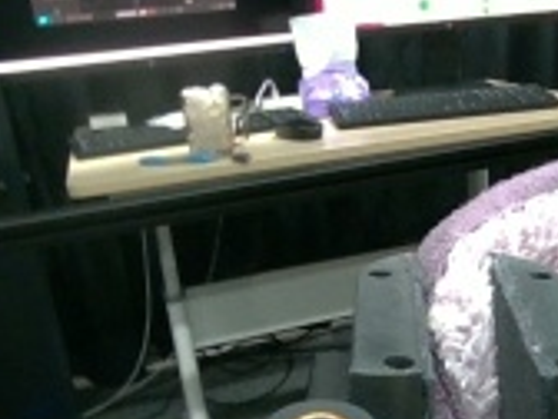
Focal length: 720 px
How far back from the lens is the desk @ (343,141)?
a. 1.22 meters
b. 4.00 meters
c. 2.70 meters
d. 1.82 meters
a
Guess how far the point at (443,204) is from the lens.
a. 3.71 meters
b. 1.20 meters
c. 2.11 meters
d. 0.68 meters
c
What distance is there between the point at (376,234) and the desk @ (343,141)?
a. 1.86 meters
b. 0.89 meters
b
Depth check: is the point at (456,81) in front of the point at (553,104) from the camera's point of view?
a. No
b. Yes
a
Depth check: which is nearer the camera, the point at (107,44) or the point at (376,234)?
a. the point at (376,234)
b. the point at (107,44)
b
